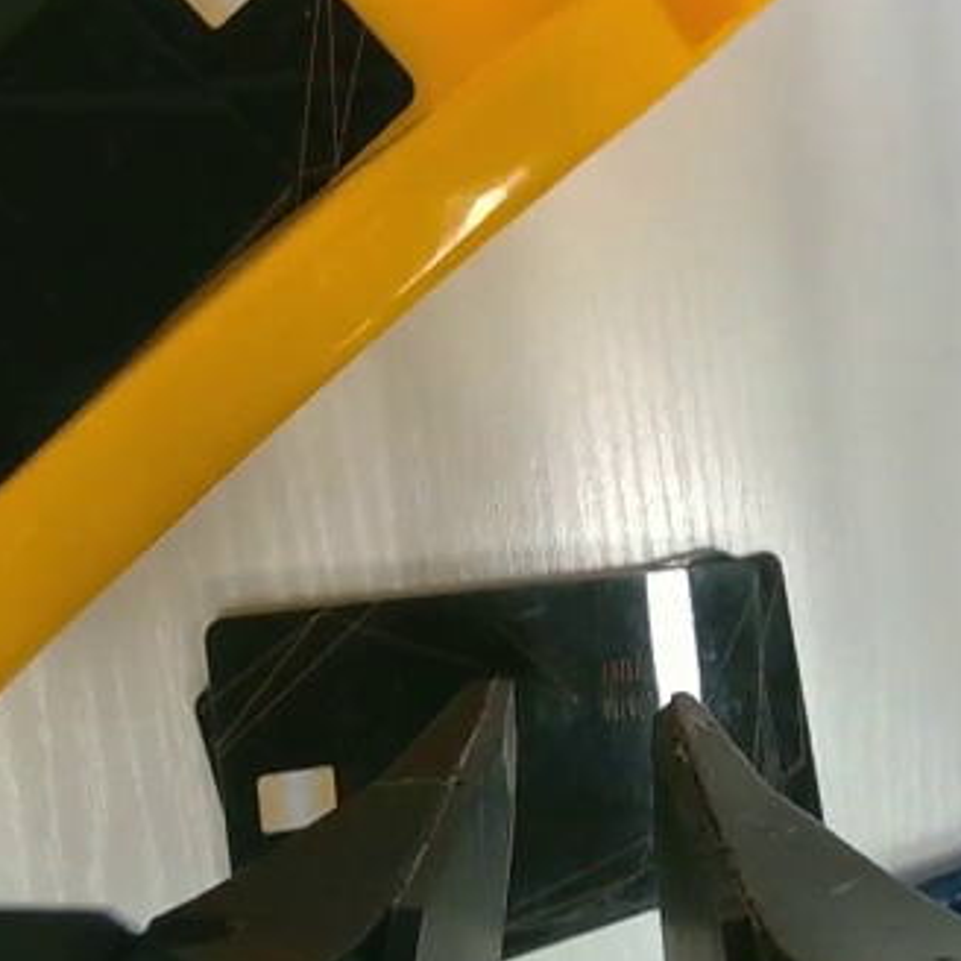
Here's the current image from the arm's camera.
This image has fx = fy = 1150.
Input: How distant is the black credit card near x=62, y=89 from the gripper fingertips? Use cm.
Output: about 10.4cm
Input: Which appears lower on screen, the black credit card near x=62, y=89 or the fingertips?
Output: the fingertips
